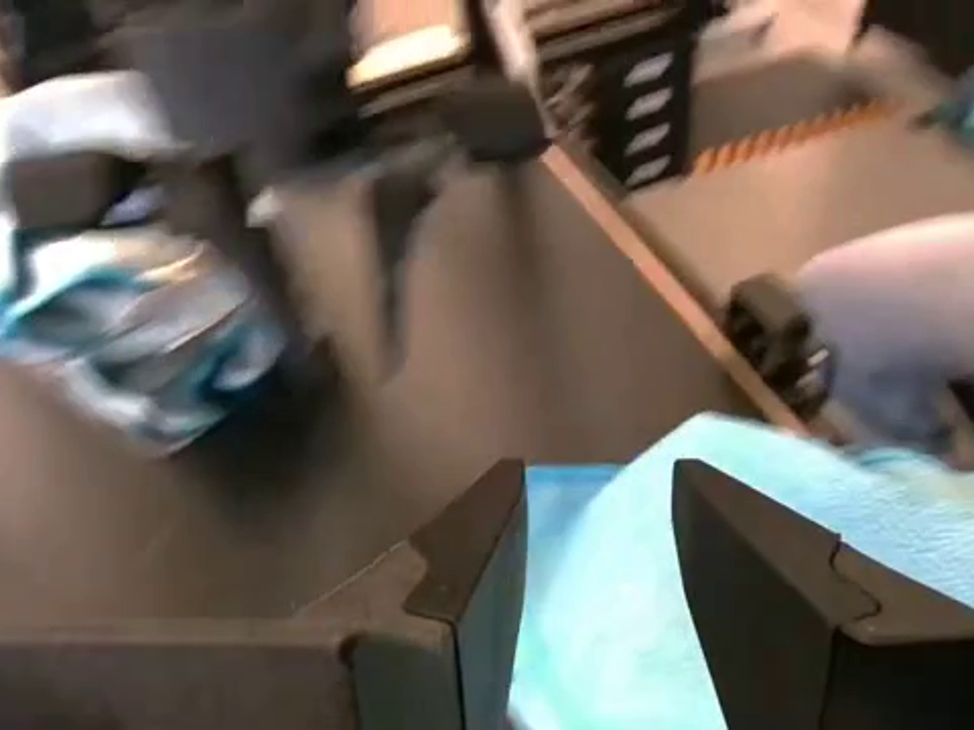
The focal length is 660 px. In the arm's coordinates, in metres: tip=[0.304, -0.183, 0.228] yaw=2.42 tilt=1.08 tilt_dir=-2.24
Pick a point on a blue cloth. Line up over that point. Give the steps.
Blue cloth: pixel (595, 607)
Spot straight below the gripper: (609, 657)
Offset right in the picture ≈ -0.003 m
Offset up in the picture ≈ 0.014 m
Picture right, in the arm's axes = (cos(yaw), sin(yaw)) = (cos(2.42), sin(2.42)) = (-0.751, 0.661)
Picture up, in the arm's axes = (-sin(yaw), cos(yaw)) = (-0.661, -0.751)
Move = offset right × picture right + offset up × picture up = -0.003 × (-0.751, 0.661) + 0.014 × (-0.661, -0.751) = (-0.007, -0.012) m
New position = tip + move = (0.304, -0.183) + (-0.007, -0.012) = (0.297, -0.195) m
Distance to move = √((-0.007)² + (-0.012)²) = 0.014 m
Lined up to begin with (within 0.02 m)? 0.014 < 0.02, so yes
